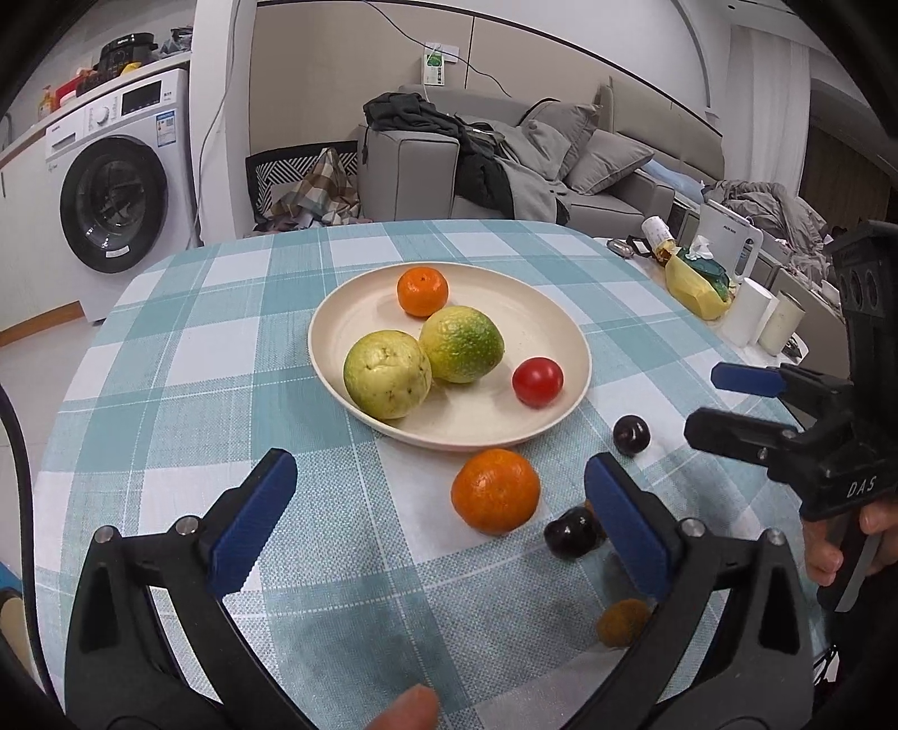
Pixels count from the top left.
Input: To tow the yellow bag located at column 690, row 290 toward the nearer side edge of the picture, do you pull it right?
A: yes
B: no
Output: A
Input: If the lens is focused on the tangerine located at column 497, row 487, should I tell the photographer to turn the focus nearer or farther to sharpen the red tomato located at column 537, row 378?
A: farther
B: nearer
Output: A
